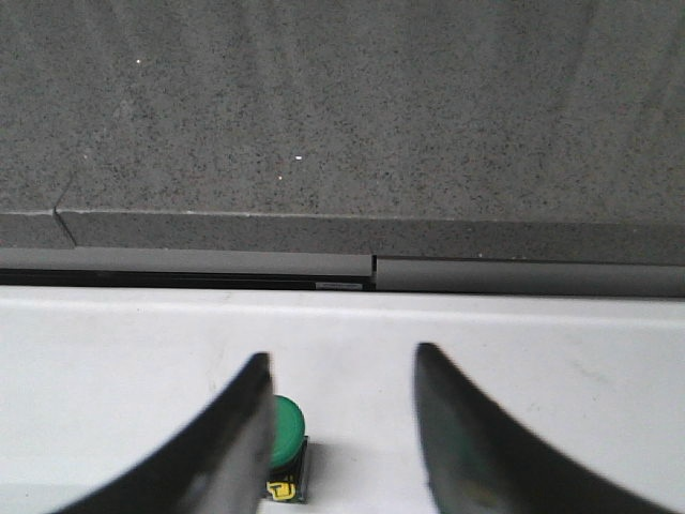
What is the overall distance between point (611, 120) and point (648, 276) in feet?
0.409

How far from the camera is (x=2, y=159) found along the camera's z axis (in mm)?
423

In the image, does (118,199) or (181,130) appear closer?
(118,199)

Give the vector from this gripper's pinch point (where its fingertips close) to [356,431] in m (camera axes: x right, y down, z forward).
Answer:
(0.006, 0.094, 0.240)

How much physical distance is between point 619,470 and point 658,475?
24 millimetres

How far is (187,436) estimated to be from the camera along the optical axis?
80mm

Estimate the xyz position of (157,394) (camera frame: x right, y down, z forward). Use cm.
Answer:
(-13.7, 10.8, 38.2)

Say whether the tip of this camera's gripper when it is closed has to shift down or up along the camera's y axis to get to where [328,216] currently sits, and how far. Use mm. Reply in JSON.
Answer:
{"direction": "up", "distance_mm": 52}

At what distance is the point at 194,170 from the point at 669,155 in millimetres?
350

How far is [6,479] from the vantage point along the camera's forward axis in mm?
346

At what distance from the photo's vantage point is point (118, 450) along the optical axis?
1.168 feet

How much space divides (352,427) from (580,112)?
0.302 metres

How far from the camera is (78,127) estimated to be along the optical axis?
44.5 cm

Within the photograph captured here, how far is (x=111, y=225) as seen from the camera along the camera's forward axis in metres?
0.382

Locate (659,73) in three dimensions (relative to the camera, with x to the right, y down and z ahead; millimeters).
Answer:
(272, -150, 458)

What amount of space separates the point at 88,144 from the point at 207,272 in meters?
0.143

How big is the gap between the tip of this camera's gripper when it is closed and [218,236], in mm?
281

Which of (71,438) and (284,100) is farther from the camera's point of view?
(284,100)

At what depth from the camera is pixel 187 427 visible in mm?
83

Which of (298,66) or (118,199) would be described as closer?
(118,199)

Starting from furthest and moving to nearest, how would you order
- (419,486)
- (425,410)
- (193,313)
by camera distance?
(193,313) > (419,486) > (425,410)

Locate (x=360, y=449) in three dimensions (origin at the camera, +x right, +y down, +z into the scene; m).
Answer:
(0.009, 0.135, 0.349)

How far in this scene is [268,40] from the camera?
20.93 inches

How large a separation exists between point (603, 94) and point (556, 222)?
0.163 meters

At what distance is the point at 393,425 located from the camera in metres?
0.358

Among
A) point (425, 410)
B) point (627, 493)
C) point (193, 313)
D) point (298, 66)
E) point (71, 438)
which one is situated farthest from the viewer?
point (298, 66)

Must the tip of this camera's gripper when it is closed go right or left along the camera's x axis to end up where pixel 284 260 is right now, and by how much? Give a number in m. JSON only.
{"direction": "left", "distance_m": 0.048}
